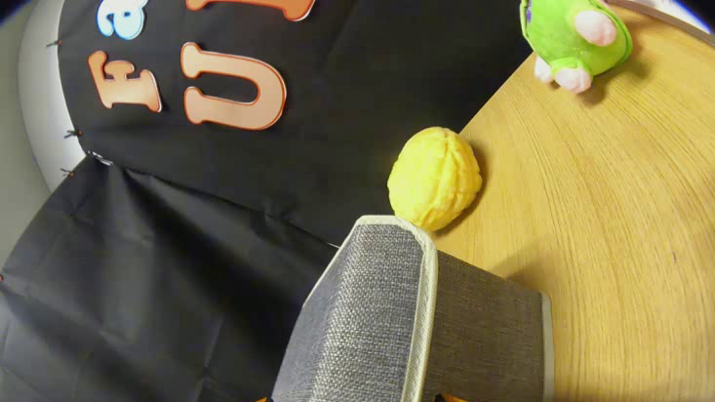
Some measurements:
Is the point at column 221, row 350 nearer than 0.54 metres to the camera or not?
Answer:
No
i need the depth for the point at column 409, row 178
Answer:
Close to 0.435 metres.
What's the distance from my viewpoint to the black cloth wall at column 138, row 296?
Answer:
It's 0.788 metres away.
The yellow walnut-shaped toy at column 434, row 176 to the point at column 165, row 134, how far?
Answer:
approx 0.974 metres
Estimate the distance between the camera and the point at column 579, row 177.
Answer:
It's about 0.257 metres away.
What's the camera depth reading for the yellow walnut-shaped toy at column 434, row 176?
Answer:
That's 0.406 metres.
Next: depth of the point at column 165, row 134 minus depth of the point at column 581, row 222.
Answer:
0.728 metres.
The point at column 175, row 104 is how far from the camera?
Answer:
The point at column 175, row 104 sits about 0.841 metres away.
